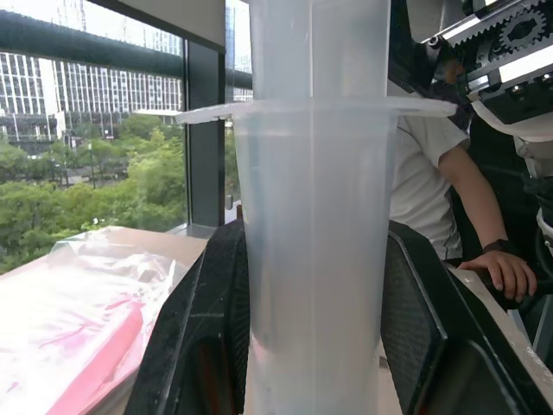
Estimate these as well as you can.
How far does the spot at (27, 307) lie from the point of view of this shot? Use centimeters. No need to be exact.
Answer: 38
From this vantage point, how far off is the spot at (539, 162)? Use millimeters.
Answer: 219
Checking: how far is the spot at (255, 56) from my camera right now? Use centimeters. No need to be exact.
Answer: 7
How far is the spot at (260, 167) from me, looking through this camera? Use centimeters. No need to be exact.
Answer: 7
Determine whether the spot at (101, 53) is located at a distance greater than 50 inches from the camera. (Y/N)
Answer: N
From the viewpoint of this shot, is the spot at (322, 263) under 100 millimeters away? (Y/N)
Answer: Y
